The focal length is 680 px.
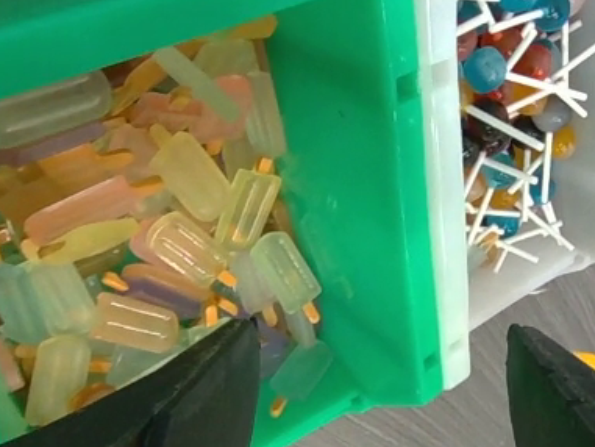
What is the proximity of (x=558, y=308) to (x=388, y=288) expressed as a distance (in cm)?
23.0

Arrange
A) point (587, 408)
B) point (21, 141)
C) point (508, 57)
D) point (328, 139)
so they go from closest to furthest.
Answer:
point (587, 408) → point (21, 141) → point (328, 139) → point (508, 57)

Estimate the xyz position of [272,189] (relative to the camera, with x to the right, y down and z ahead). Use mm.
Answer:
(-7, -10, 219)

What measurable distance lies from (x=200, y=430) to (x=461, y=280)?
110 millimetres

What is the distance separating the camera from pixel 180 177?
0.202 meters

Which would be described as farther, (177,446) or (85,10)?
(85,10)

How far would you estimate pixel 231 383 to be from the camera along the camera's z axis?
124mm

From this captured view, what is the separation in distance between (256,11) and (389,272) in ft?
0.283

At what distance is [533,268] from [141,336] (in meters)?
0.164

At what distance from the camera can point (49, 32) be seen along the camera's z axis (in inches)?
4.48

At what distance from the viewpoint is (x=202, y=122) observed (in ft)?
0.641

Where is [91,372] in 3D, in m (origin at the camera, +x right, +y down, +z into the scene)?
(-0.062, 0.046, 0.214)

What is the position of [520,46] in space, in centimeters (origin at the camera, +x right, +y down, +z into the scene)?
(7.6, -6.0, 22.3)

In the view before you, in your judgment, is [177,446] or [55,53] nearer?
[177,446]

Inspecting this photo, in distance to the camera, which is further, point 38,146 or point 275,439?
point 275,439

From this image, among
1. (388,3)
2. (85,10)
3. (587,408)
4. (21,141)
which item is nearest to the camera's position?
(587,408)

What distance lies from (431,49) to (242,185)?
0.270 ft

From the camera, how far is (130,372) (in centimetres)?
22.2

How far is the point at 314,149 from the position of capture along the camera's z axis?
196 millimetres

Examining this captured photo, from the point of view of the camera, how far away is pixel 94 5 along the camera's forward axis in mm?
116

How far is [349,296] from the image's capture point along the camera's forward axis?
0.220m

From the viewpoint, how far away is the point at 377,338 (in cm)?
21.7

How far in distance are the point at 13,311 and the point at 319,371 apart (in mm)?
106
